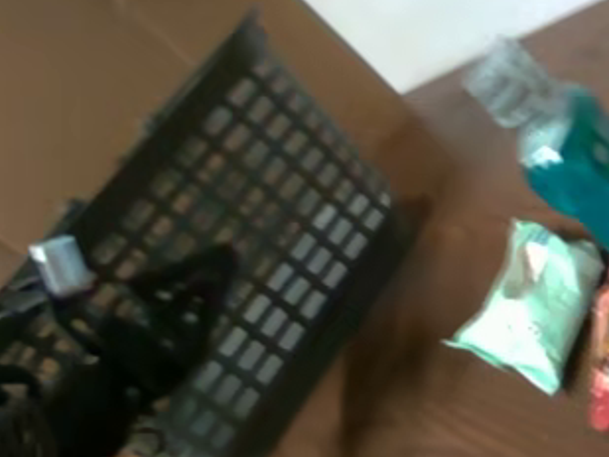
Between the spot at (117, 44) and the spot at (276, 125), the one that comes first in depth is the spot at (276, 125).
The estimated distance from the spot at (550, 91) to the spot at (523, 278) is 15.0 centimeters.
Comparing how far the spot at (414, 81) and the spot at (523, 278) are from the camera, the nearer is the spot at (523, 278).
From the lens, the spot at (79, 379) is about 40.4 centimeters away.
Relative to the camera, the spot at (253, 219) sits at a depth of 58.2 centimeters.
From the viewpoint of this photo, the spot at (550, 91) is 28.4 centimeters away.
